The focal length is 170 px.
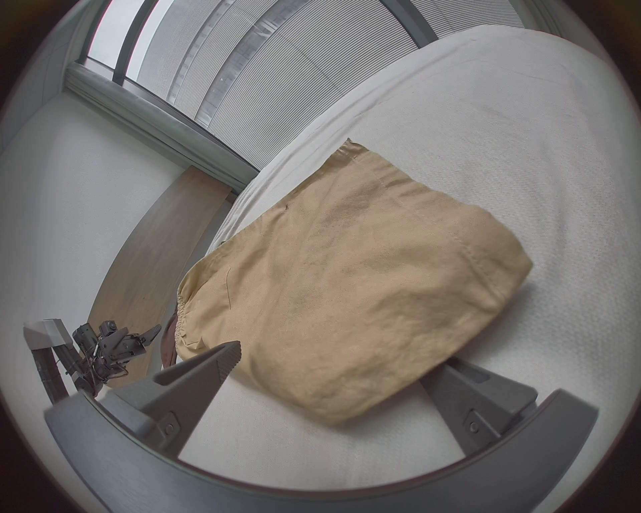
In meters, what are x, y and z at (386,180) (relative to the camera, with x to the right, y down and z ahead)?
(0.053, -0.062, 0.126)

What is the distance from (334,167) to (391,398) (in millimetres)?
239

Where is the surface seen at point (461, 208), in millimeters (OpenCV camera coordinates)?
(75, -26, 73)

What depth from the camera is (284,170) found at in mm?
446

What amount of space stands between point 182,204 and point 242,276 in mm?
1135

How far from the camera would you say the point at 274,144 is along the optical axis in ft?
3.427

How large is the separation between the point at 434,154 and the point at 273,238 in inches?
8.16

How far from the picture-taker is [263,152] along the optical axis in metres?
1.093

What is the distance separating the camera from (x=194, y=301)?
299 mm

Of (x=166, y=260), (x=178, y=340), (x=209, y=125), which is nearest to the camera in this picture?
(x=178, y=340)

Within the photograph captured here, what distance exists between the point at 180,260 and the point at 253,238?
0.924m

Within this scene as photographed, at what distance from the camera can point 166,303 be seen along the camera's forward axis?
0.721 meters

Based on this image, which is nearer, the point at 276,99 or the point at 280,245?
the point at 280,245

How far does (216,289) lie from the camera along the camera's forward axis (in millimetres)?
252

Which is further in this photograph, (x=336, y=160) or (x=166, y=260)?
(x=166, y=260)

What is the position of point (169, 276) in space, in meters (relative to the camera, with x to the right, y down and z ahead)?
(-0.838, 0.104, 0.779)

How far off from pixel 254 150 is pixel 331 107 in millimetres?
684

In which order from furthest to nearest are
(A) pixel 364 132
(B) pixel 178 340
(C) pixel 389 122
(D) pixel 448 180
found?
1. (B) pixel 178 340
2. (A) pixel 364 132
3. (C) pixel 389 122
4. (D) pixel 448 180

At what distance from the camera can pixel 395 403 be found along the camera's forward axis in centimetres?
6.1

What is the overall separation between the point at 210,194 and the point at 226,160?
27.9 cm

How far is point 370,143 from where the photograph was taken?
190 millimetres

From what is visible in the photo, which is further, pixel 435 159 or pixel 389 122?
pixel 389 122

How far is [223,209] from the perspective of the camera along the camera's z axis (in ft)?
3.970
